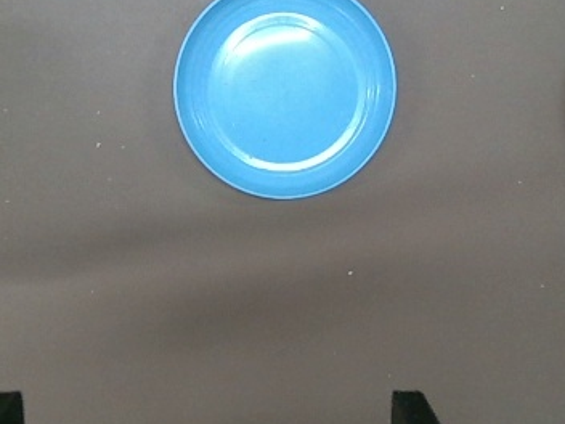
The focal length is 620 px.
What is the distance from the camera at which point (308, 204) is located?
599 millimetres

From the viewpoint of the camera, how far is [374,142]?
0.571m

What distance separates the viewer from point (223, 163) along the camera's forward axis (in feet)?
1.866

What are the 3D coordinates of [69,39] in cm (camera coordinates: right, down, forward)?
(-19.4, -15.8, 54.9)

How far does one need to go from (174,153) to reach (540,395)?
44.3 centimetres

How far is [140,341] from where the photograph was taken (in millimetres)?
616

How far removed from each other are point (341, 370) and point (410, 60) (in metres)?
0.310

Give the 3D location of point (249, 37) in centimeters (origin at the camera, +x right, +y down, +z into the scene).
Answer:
(-3.0, -15.8, 55.2)

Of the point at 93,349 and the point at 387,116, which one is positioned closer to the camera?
the point at 387,116

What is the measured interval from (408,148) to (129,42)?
0.914ft

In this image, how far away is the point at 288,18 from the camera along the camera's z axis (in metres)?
0.550

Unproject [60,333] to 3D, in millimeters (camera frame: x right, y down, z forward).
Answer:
(-219, 119, 608)

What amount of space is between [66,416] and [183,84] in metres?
0.354

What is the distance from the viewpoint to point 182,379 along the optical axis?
0.628 metres

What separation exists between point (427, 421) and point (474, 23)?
0.508 metres

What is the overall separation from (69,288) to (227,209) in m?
0.172

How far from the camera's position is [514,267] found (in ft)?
2.055

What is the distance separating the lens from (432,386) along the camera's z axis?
0.648 m

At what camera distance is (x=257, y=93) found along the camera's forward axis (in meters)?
0.565

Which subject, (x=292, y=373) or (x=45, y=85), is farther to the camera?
(x=292, y=373)

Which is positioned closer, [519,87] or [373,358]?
[519,87]
